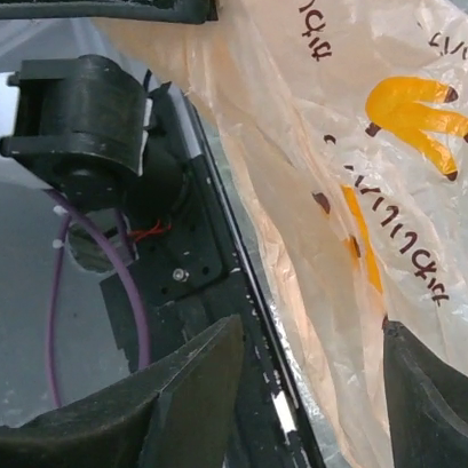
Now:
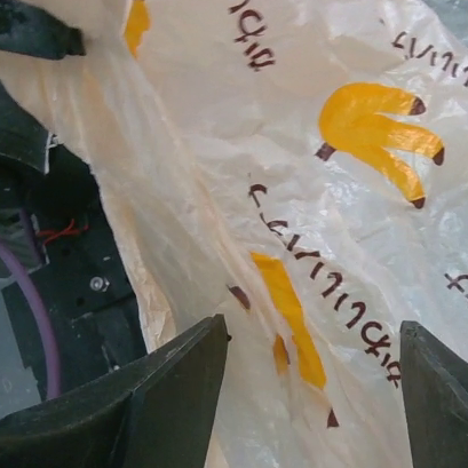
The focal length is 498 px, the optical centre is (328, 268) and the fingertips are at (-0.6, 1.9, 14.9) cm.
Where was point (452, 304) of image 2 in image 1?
out of view
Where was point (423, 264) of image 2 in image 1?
[456, 227]
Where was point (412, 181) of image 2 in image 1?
[446, 158]
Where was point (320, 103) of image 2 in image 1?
[367, 92]
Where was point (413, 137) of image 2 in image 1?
[447, 121]
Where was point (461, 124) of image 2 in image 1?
out of view
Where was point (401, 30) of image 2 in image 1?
[436, 31]
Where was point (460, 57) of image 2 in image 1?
out of view
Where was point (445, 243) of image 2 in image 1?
out of view
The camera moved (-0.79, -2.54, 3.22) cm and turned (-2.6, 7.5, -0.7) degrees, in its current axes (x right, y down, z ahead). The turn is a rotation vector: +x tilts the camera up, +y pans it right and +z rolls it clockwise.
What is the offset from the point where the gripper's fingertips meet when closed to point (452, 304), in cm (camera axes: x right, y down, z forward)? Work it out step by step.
Same point in image 1: out of view, so can't triangulate
Depth: about 19.3 cm
Right of the camera = (x - centre x) * depth / focal length = (452 - 328) * 19.3 / 498 = 4.8 cm
Down from the camera = (y - centre y) * depth / focal length = (304 - 268) * 19.3 / 498 = 1.4 cm
From the fingertips = (right, down, depth) - fingertips = (4.8, 1.4, 19.3) - (-0.6, 1.9, 14.9) = (5.4, -0.5, 4.4) cm
Between the fingers? no
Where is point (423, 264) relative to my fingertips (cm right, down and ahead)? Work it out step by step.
Same point in image 1: (456, 227)
Lens distortion: small
Corrected for the turn = (456, 227) rotated by (2.6, -7.5, 0.7) degrees = (389, 207)
Shift in y = 207 - 264 = -57 px
Pixels from centre = 207 - 268 = -61 px
Depth = (focal length * move down - pixels from centre * move ahead) / shift = (498 * (-2.54) - (-61) * 3.22) / (-57) = (-1264.92 - (-196.42)) / (-57) = -1068.5 / (-57) = 18.7 cm
Right of the camera = (x - centre x) * depth / focal length = (423 - 328) * 18.7 / 498 = 3.6 cm
Down from the camera = (y - centre y) * depth / focal length = (264 - 268) * 18.7 / 498 = -0.2 cm
From the fingertips = (right, down, depth) - fingertips = (3.6, -0.2, 18.7) - (-0.6, 1.9, 14.9) = (4.2, -2.1, 3.8) cm
Between the fingers? no
